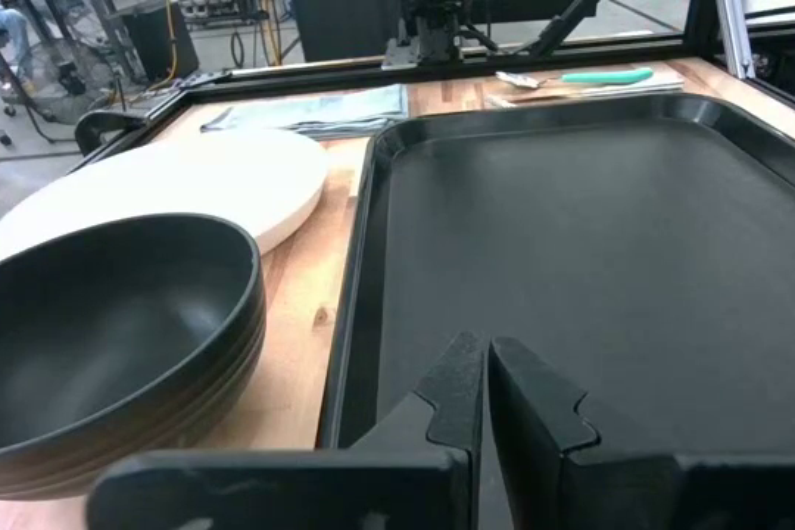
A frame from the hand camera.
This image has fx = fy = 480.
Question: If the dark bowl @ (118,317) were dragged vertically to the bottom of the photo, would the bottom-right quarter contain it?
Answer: no

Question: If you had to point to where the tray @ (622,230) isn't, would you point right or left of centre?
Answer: left

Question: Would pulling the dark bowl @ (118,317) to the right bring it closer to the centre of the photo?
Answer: yes

